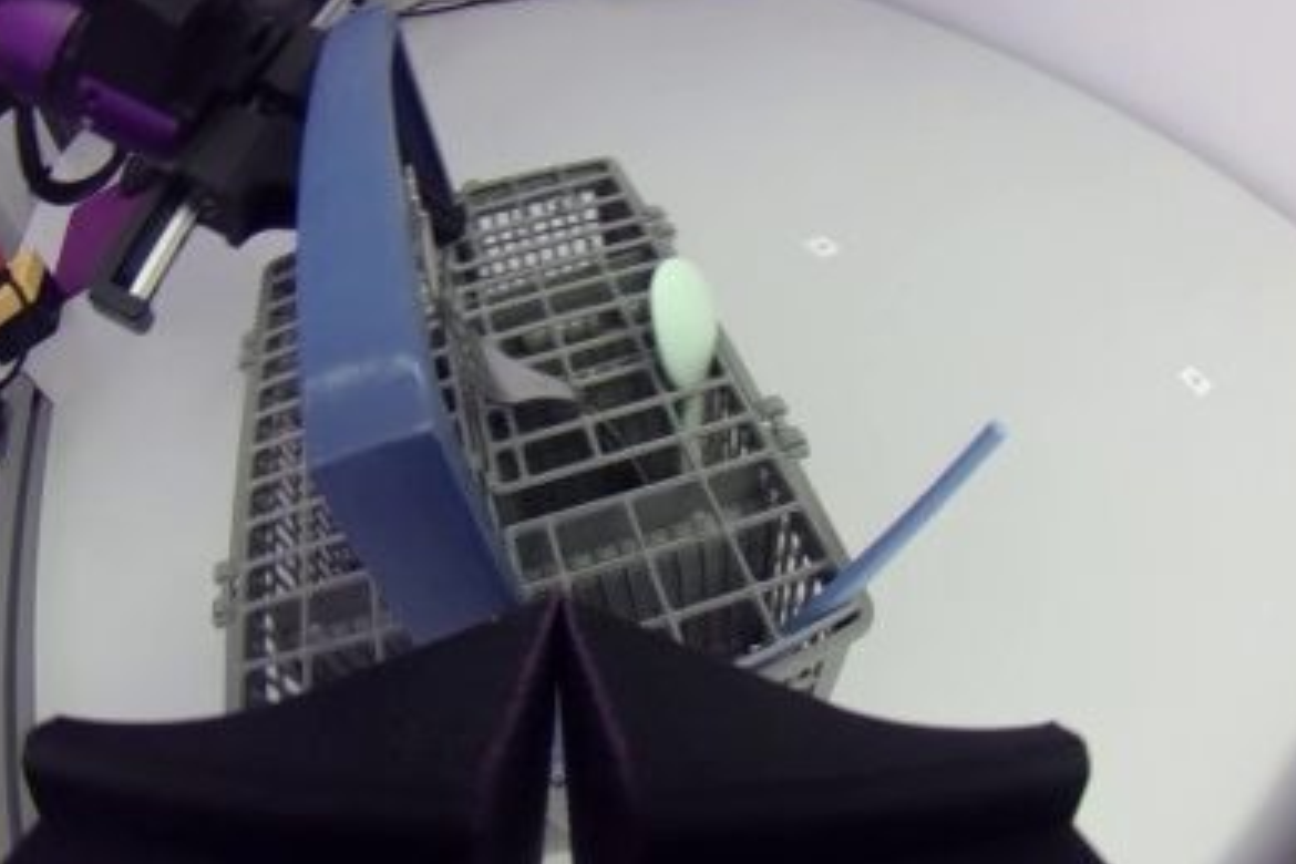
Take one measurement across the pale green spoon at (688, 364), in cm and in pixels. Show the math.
Physical span ~ 4.3 cm
Edge pixels: (677, 257), (695, 425)
Span in pixels = sqrt((695 - 677)**2 + (425 - 257)**2) = 169 px
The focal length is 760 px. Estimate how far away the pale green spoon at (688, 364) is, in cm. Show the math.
Distance = focal length * physical span / span in pixels = 760 * 4.3 / 169 = 19.3 cm
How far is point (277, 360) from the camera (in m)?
0.239
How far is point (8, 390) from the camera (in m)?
0.426
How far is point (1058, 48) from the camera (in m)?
0.527
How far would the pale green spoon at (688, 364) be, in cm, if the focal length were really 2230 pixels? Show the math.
Distance = focal length * physical span / span in pixels = 2230 * 4.3 / 169 = 56.7 cm
